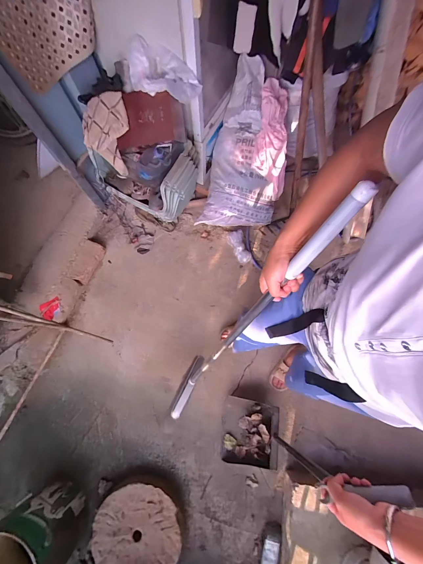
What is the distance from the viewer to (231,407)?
117.0cm

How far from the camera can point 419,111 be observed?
0.706 feet

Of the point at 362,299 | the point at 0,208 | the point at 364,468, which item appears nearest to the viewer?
the point at 362,299

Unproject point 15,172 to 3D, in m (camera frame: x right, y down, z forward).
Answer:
(-1.229, -0.686, 1.566)

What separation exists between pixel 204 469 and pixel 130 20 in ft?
5.89

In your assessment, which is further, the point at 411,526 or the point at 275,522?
the point at 275,522

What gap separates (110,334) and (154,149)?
0.89 m

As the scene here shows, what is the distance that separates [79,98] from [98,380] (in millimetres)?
1270

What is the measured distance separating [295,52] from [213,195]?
0.65 meters

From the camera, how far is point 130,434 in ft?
3.78

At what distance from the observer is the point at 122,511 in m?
1.01

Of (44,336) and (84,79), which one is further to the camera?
(44,336)

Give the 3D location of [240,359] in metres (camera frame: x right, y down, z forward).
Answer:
(0.147, 0.391, 1.254)

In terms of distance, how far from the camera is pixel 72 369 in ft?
4.16

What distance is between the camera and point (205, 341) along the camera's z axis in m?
1.29

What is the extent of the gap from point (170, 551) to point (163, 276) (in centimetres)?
118.7

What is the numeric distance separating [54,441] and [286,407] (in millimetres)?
1106

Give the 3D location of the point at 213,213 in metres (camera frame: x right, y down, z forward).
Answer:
(0.013, -0.358, 1.307)

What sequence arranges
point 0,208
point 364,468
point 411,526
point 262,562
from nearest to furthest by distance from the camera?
point 411,526
point 262,562
point 364,468
point 0,208

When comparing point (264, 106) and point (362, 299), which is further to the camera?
point (264, 106)

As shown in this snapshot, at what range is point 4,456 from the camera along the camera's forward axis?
3.756 feet

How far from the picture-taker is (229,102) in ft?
3.95

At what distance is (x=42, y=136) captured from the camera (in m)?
1.04
